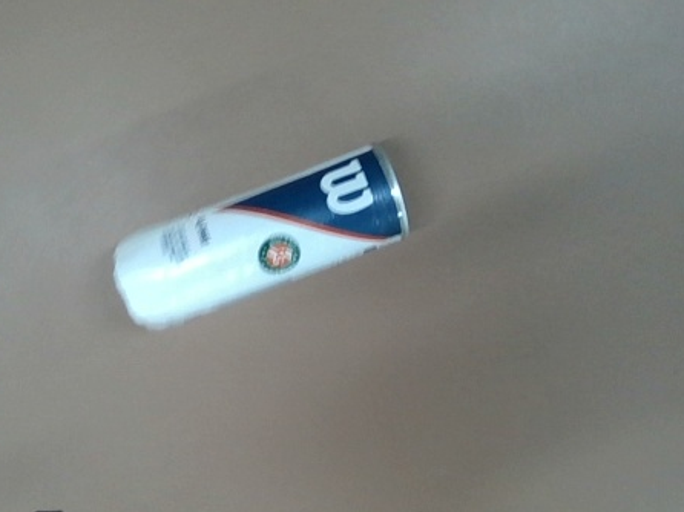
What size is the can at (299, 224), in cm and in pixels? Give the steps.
True span ≈ 20.9 cm
Edges: (120, 292), (398, 187)
Apparent span = sqrt((398 - 120)^2 + (292 - 187)^2) = 297 px
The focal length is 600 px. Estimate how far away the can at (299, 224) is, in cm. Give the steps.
Distance from the camera = focal length * true span / apparent span = 600 * 20.9 / 297 = 42.2 cm
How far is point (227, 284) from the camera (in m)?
0.425
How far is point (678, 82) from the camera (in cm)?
46.0
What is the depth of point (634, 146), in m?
0.472
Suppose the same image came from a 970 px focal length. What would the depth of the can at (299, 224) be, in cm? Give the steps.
Distance from the camera = focal length * true span / apparent span = 970 * 20.9 / 297 = 68.3 cm
